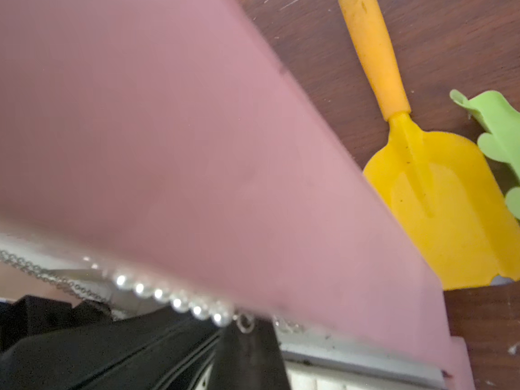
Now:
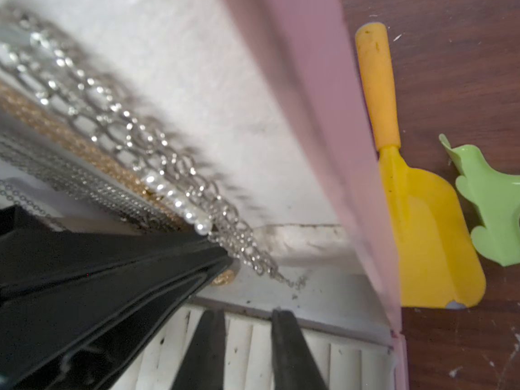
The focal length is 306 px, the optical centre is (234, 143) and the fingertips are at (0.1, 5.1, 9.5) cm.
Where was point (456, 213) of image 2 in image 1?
[486, 176]
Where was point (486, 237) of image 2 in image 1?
out of view
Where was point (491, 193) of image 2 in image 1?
out of view
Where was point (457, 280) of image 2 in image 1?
[499, 252]
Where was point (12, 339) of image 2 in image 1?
out of view
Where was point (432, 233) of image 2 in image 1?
[463, 203]
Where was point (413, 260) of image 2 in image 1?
[447, 236]
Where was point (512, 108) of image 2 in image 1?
out of view
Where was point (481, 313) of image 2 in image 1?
out of view
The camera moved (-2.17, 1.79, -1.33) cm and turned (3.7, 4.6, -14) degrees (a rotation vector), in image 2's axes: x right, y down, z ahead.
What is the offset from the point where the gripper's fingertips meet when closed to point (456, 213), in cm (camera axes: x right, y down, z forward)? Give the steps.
Same point in image 1: (486, 176)
Lens distortion: small
Without the rotation = (486, 176) rotated by (-3.7, -4.6, 14) degrees = (434, 248)
Parallax in y = 248 - 213 = 35 px
Pixels from centre = 248 - 143 = 105 px
Depth = (focal length * move down - pixels from centre * move ahead) / parallax = (306 * 1.79 - 105 * (-1.33)) / 35 = (547.74 - (-139.65)) / 35 = 687.39 / 35 = 19.6 cm
Right of the camera ~ 14.2 cm
Down from the camera ~ 4.2 cm
From the fingertips = (right, down, depth) - fingertips = (14.2, 4.2, 19.6) - (0.1, 5.1, 9.5) = (14.1, -0.9, 10.1) cm
Between the fingers? no
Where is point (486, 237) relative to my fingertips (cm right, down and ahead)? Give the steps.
Same point in image 1: out of view, so can't triangulate
Depth ~ 17.3 cm
Right of the camera ~ 14.2 cm
Down from the camera ~ 5.0 cm
From the fingertips = (right, down, depth) - fingertips = (14.2, 5.0, 17.3) - (0.1, 5.1, 9.5) = (14.1, -0.1, 7.8) cm
Between the fingers? no
